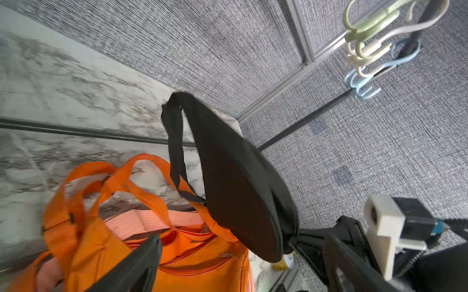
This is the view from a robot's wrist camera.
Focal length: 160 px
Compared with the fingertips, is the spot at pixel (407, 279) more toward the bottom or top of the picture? bottom
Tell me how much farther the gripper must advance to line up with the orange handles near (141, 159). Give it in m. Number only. 0.252
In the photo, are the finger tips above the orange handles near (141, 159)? no
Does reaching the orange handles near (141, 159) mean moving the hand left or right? left
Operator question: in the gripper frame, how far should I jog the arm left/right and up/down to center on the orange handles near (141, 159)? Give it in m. 0.215 to the left / 0.094 down
